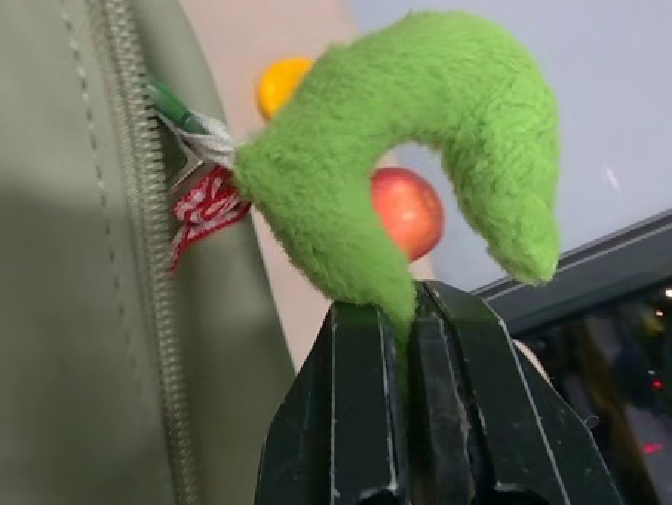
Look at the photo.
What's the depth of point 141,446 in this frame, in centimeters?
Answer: Point 141,446 sits about 10.1 centimeters away.
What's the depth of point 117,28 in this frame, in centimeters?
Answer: Point 117,28 sits about 9.9 centimeters away.
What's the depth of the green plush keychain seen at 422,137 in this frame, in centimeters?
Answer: The green plush keychain seen at 422,137 sits about 8.7 centimeters away.
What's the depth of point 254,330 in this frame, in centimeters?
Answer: Point 254,330 sits about 11.7 centimeters away.
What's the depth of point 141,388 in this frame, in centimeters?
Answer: Point 141,388 sits about 10.1 centimeters away.
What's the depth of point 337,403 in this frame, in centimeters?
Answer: Point 337,403 sits about 6.6 centimeters away.
